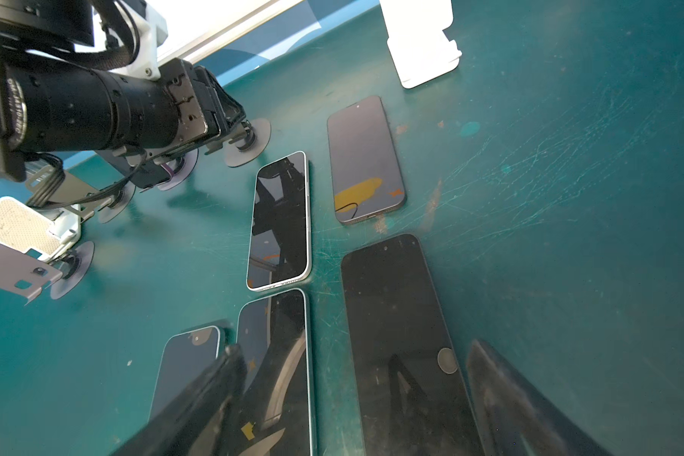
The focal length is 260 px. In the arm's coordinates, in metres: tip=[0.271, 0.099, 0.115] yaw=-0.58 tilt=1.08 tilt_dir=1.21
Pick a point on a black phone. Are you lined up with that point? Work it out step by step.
Black phone: at (416, 414)
Going straight down, the gripper lands at: (403, 367)
Gap right in the picture: about 0.005 m
Gap up in the picture: about -0.023 m
Picture right, in the arm's axes = (cos(yaw), sin(yaw)) = (cos(-0.58), sin(-0.58)) = (0.836, -0.548)
Picture up, in the arm's axes = (-sin(yaw), cos(yaw)) = (0.548, 0.836)
Move = gap right * picture right + gap up * picture up = 0.005 * (0.836, -0.548) + (-0.023) * (0.548, 0.836) = (-0.008, -0.022) m
Goal = tip + move = (0.271, 0.099) + (-0.008, -0.022) = (0.263, 0.077) m
Distance to move = sqrt((-0.008)^2 + (-0.022)^2) = 0.023 m
Lined up (within 0.02 m)? 0.023 >= 0.02, so no
